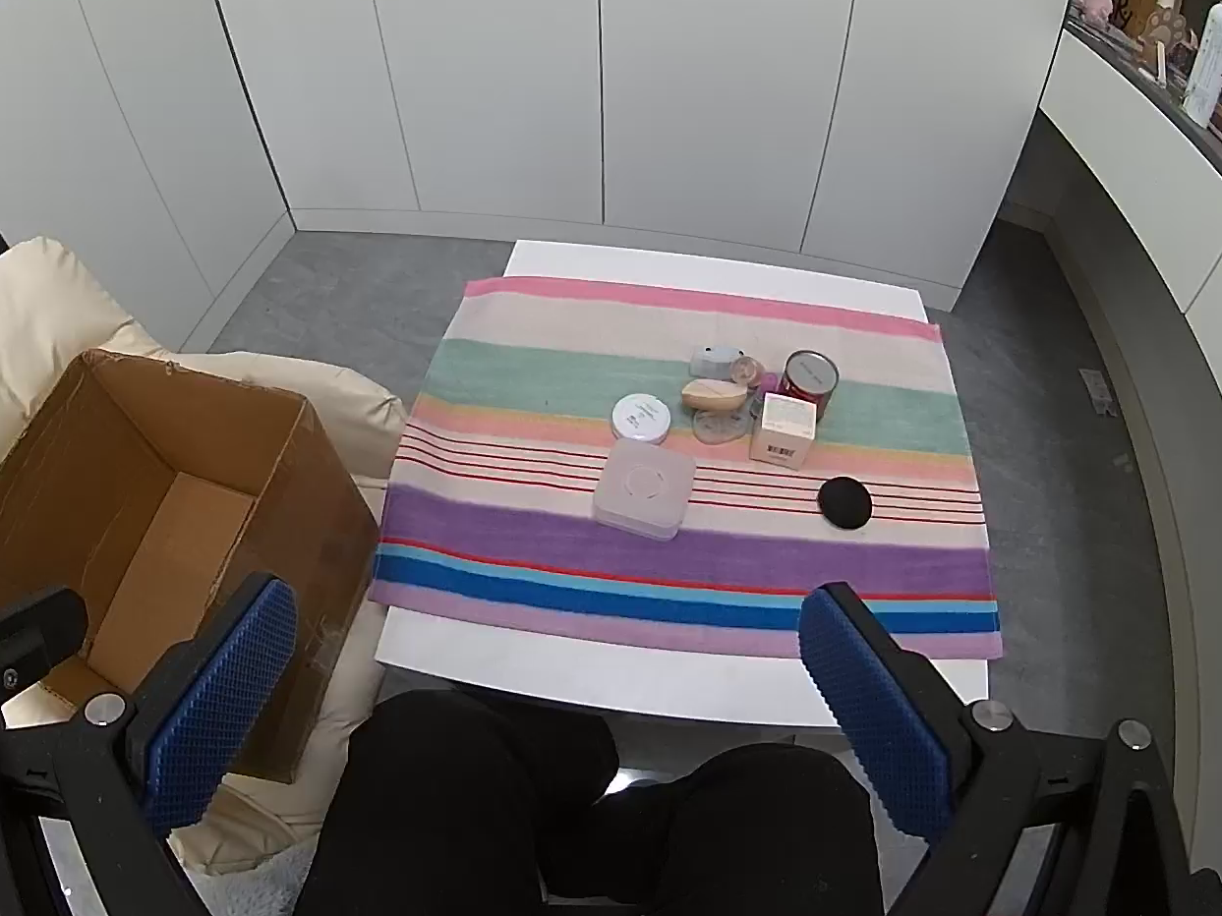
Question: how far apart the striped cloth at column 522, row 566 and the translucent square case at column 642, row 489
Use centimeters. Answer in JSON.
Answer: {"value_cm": 12.2}

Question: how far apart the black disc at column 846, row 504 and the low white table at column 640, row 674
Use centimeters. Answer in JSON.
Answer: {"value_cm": 24.9}

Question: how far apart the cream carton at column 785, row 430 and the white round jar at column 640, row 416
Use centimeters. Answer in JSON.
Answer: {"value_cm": 13.9}

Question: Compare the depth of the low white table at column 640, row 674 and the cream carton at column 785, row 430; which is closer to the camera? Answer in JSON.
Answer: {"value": "low white table"}

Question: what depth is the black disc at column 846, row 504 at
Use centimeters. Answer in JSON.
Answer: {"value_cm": 51.2}

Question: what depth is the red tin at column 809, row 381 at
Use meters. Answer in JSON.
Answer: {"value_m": 0.533}

